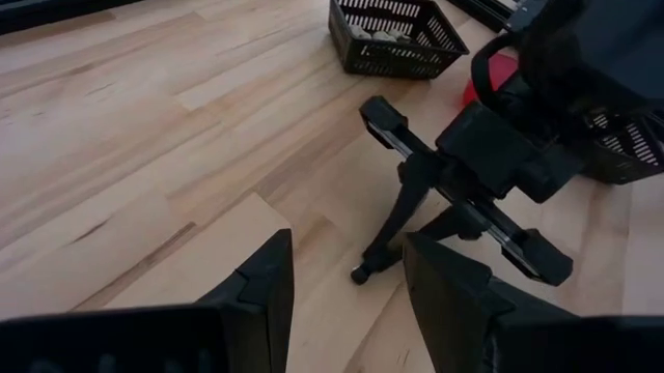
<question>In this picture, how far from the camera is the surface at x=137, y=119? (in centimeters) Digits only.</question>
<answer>27.6</answer>
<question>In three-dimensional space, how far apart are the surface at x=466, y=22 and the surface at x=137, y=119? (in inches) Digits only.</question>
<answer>21.0</answer>
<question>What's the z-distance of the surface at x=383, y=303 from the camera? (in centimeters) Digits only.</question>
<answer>25.1</answer>
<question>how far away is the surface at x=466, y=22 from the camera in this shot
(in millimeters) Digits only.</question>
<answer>565</answer>
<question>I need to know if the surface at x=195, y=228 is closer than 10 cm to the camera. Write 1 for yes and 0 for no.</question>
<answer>0</answer>
